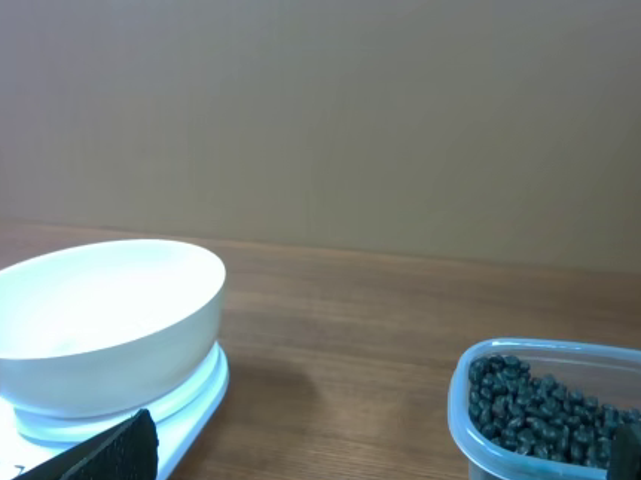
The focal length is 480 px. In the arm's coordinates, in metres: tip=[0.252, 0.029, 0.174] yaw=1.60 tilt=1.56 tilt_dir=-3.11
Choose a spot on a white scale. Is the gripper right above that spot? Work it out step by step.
White scale: pixel (5, 439)
Going straight down, the gripper lands: below the image
Offset right in the image ~ -0.246 m
Offset up in the image ~ 0.156 m
Image right, in the arm's axes = (cos(yaw), sin(yaw)) = (cos(1.60), sin(1.60)) = (-0.029, 1.000)
Image up, in the arm's axes = (-sin(yaw), cos(yaw)) = (-1.000, -0.029)
Move = offset right * image right + offset up * image up = -0.246 * (-0.029, 1.000) + 0.156 * (-1.000, -0.029) = (-0.149, -0.251) m
New position = tip + move = (0.252, 0.029) + (-0.149, -0.251) = (0.103, -0.222) m
Length of the move = sqrt((-0.149)**2 + (-0.251)**2) = 0.292 m
Lined up (within 0.02 m)? 0.292 >= 0.02, so no
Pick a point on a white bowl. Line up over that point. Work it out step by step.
White bowl: pixel (81, 332)
Going straight down, the gripper lands: below the image
Offset right in the image ~ -0.246 m
Offset up in the image ~ 0.247 m
Image right, in the arm's axes = (cos(yaw), sin(yaw)) = (cos(1.60), sin(1.60)) = (-0.029, 1.000)
Image up, in the arm's axes = (-sin(yaw), cos(yaw)) = (-1.000, -0.029)
Move = offset right * image right + offset up * image up = -0.246 * (-0.029, 1.000) + 0.247 * (-1.000, -0.029) = (-0.240, -0.253) m
New position = tip + move = (0.252, 0.029) + (-0.240, -0.253) = (0.012, -0.224) m
Length of the move = sqrt((-0.240)**2 + (-0.253)**2) = 0.349 m
Lined up before moving (within 0.02 m)? 0.349 >= 0.02, so no
